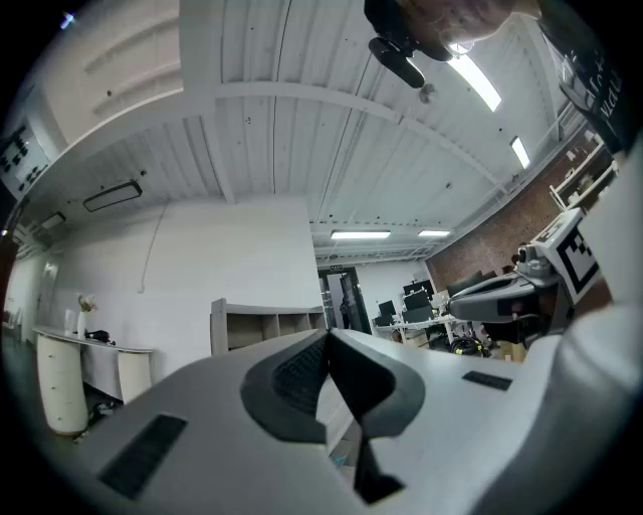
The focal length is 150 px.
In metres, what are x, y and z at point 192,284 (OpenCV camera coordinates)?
(-1.292, 0.281, 1.202)

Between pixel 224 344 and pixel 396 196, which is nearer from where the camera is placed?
pixel 224 344

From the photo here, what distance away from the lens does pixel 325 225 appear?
9.264ft

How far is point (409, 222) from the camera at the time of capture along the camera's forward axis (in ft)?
10.898

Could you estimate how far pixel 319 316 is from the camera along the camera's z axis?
1.267m

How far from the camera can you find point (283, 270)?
4.941ft

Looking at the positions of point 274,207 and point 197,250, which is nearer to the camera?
point 197,250

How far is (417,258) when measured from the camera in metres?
5.320

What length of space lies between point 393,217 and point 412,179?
1.023m

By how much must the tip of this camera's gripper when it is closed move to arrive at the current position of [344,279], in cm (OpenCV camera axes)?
(66.6, 73.1, 487.2)

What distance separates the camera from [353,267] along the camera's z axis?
4.661 m

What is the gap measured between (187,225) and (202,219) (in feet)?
0.663

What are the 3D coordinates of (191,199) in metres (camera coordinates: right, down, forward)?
(-1.799, -0.761, 1.601)

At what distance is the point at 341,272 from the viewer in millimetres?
4612

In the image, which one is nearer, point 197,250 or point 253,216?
point 197,250

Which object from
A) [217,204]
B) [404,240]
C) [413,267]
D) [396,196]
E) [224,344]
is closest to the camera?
[224,344]

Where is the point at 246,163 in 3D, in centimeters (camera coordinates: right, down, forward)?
(-88.8, -106.1, 147.5)

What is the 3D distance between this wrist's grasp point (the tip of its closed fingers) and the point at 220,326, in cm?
63.6

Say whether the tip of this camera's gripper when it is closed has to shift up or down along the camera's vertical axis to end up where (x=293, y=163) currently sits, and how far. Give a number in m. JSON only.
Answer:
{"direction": "up", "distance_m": 1.156}

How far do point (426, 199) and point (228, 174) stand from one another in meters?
3.379

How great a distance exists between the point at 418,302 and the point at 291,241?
8.234 feet

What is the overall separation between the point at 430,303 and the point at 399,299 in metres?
2.349

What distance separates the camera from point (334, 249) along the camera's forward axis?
350.2 centimetres

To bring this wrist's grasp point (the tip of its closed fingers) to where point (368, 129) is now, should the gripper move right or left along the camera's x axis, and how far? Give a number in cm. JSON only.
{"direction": "right", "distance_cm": 48.3}

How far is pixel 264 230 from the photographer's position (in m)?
1.654

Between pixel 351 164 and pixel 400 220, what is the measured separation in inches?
79.11

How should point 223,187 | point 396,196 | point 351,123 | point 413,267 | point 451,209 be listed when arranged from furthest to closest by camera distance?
point 413,267
point 451,209
point 396,196
point 223,187
point 351,123
